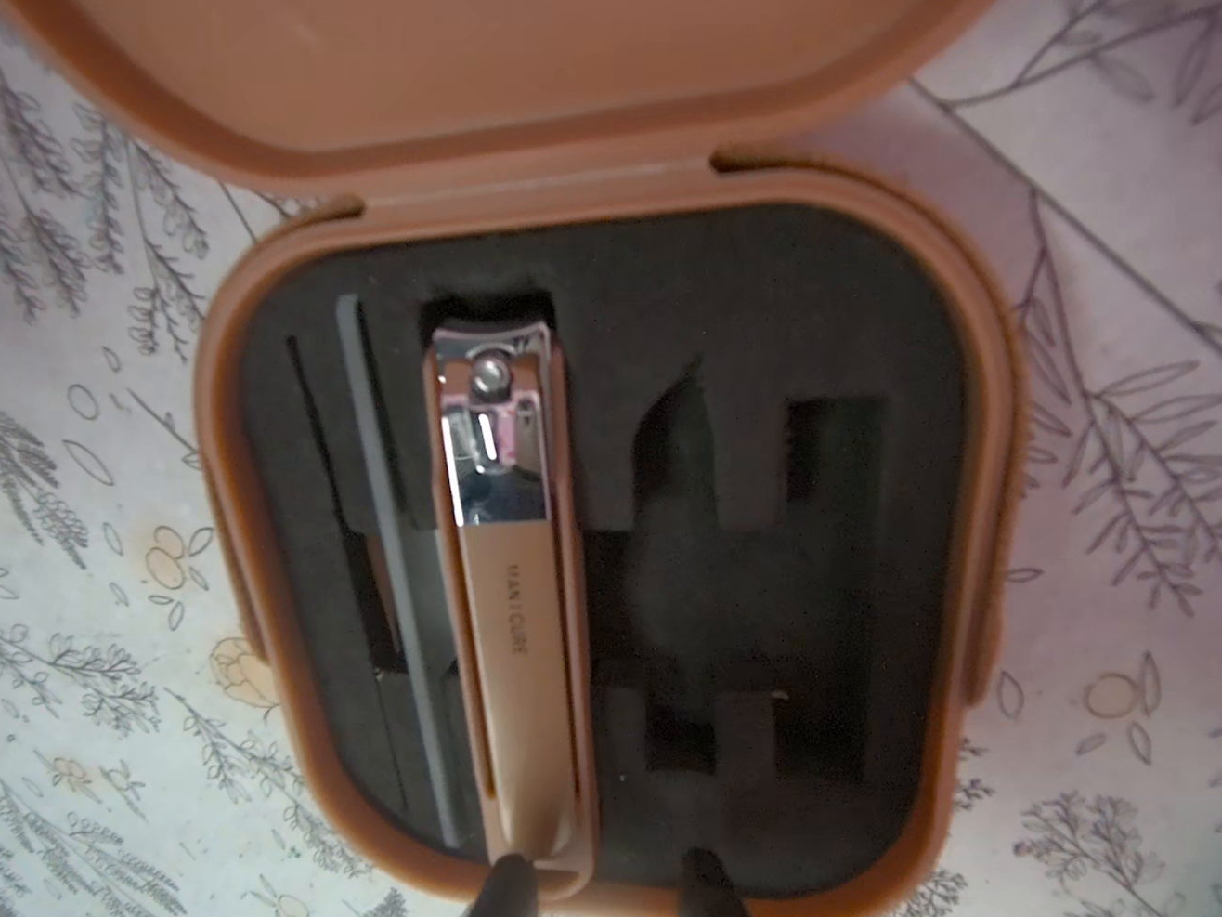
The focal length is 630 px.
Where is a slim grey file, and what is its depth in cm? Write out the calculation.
Location: (402, 571)
Opposite edges: (344, 294), (449, 847)
Apparent size = sqrt((449 - 344)^2 + (847 - 294)^2) = 563 px
Real size: about 9.1 cm
Distance from the camera = focal length * real size / apparent size = 630 * 9.1 / 563 = 10.2 cm
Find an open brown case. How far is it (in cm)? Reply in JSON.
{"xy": [986, 571], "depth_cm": 7.9}
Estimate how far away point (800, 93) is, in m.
0.065
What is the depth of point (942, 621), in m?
0.086
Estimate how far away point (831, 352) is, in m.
0.077
